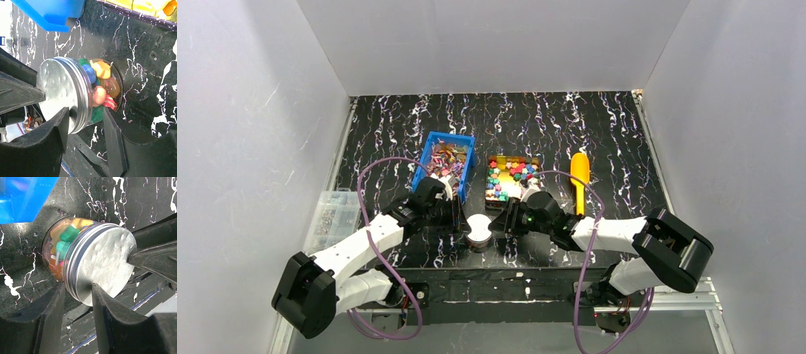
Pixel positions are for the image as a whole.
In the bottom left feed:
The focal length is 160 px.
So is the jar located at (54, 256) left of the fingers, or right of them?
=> left
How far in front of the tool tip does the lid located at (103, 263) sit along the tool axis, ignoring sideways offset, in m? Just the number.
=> 0.013
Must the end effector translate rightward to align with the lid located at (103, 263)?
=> Yes
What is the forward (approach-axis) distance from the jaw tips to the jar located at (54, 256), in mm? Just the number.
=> 24
